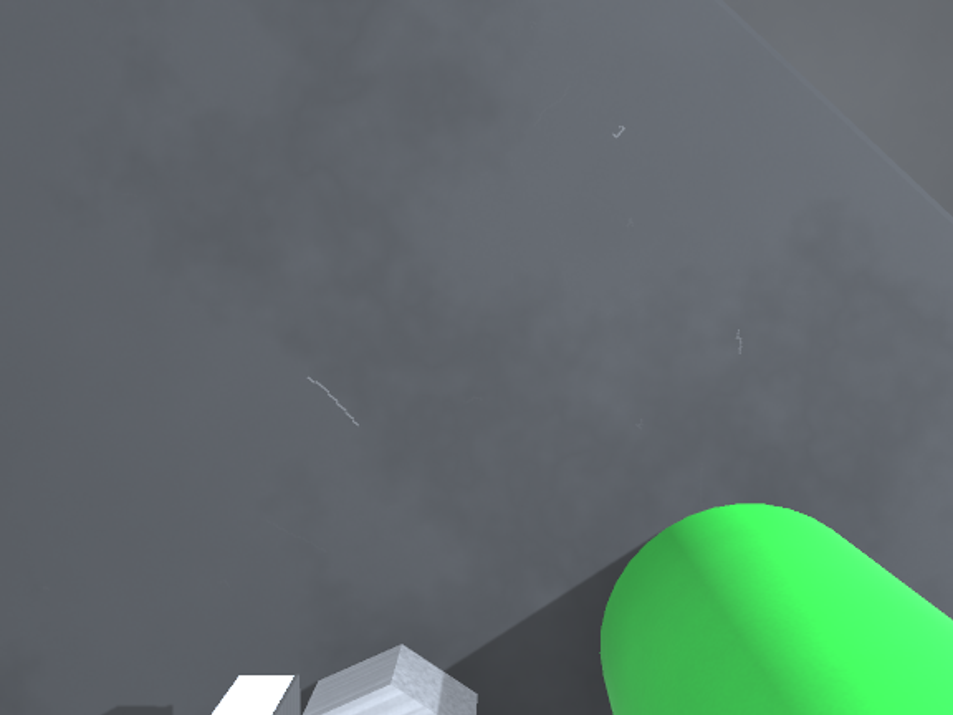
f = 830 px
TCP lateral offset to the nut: 2.3 cm left
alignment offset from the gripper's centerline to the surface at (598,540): 2.3 cm right, 2.6 cm up
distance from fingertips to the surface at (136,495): 9.8 cm
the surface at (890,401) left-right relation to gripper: right
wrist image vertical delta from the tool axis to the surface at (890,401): 5.9 cm up
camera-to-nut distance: 18.0 cm
